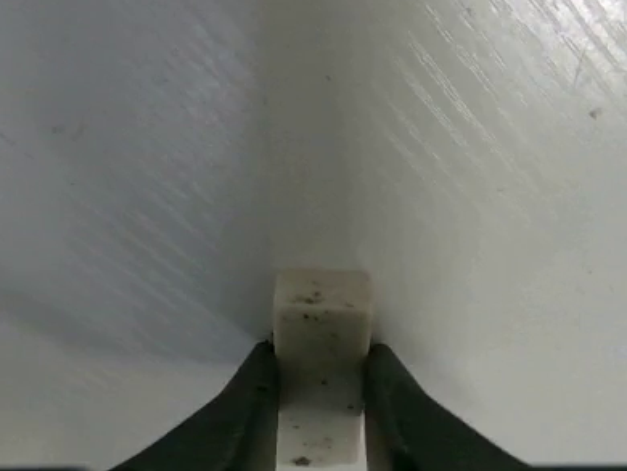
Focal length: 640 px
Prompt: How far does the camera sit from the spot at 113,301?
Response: The depth is 0.141 m.

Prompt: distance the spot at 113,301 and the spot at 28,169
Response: Approximately 0.034 m.

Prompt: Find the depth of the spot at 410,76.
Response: It's 0.108 m away.

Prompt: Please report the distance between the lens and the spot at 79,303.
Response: Looks like 0.141 m.

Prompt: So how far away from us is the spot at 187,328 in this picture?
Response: 0.144 m, roughly.

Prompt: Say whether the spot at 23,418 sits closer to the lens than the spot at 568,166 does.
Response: no

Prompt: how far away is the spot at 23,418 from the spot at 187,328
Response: It comes to 0.059 m.

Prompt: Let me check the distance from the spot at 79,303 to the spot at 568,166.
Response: About 0.106 m.

